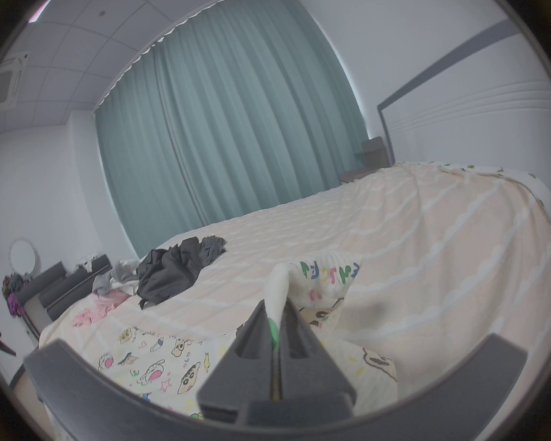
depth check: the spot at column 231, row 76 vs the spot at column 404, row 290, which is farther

the spot at column 231, row 76

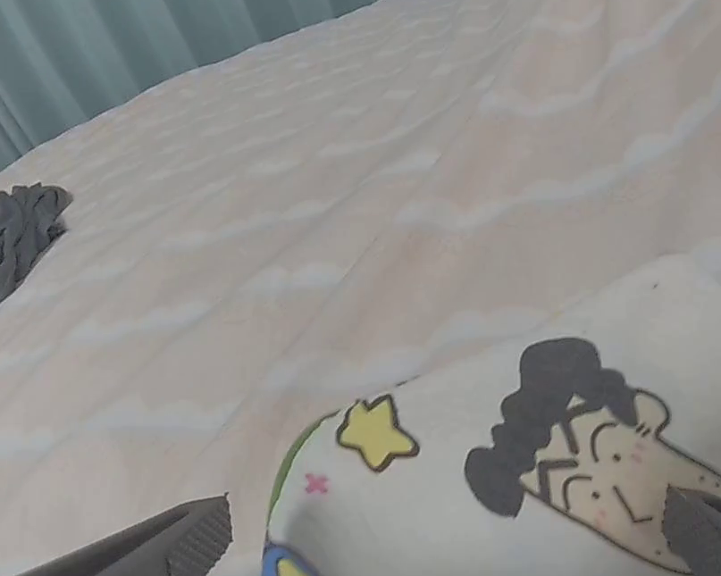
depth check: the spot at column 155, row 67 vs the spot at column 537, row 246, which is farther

the spot at column 155, row 67

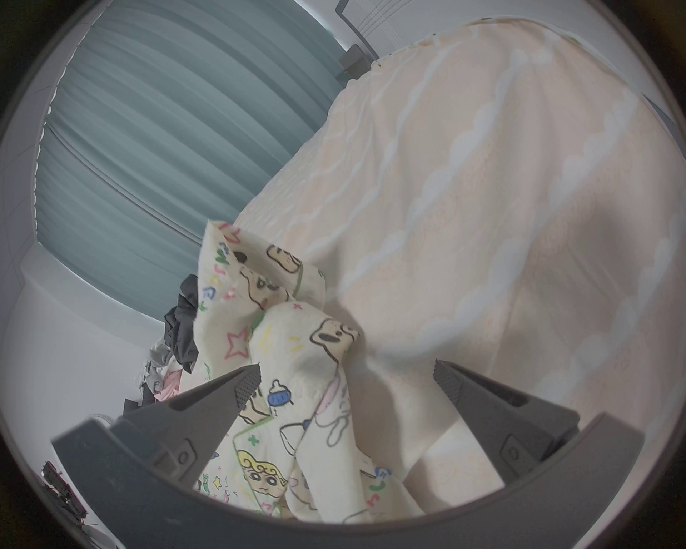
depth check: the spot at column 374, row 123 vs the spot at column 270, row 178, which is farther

the spot at column 270, row 178

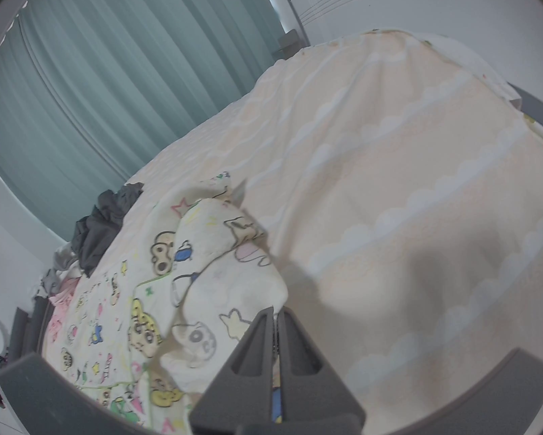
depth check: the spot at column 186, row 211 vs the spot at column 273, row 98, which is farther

the spot at column 273, row 98

